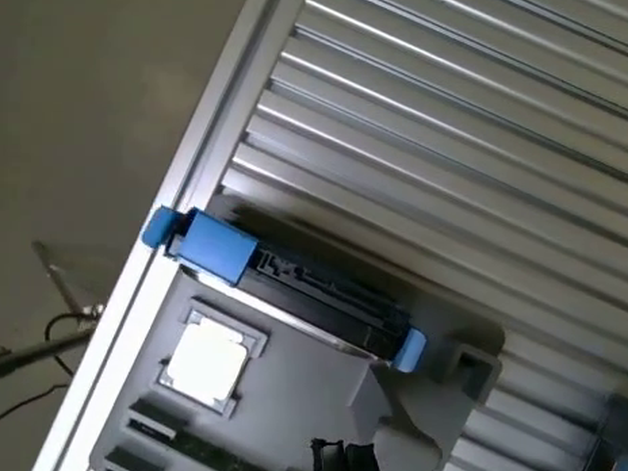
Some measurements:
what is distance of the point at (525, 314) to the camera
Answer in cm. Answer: 36.0
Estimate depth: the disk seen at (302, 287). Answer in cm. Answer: 20.7
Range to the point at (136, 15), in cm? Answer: 125.6
